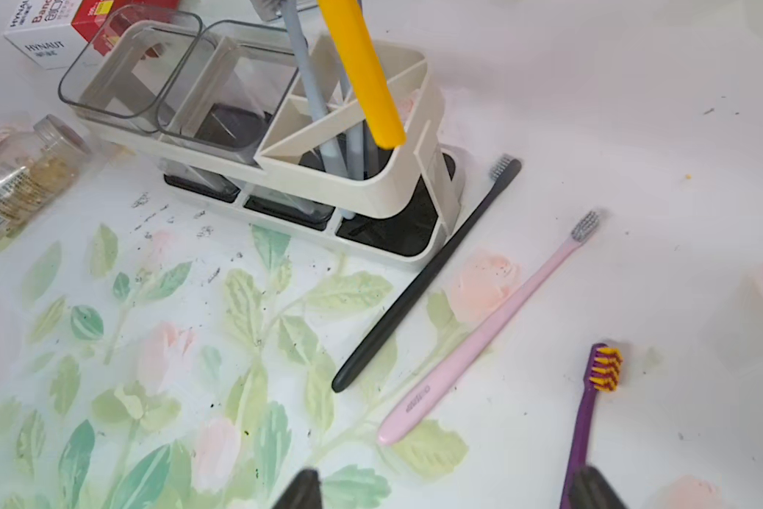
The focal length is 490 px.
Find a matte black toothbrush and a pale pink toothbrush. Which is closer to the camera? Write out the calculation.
Matte black toothbrush: at (509, 165), depth ~ 34.7 cm
Pale pink toothbrush: at (439, 380), depth ~ 29.6 cm
Depths: 29.6 < 34.7
Closer to the camera: pale pink toothbrush
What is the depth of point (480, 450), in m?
0.279
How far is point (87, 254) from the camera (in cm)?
38.5
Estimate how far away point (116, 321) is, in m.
0.355
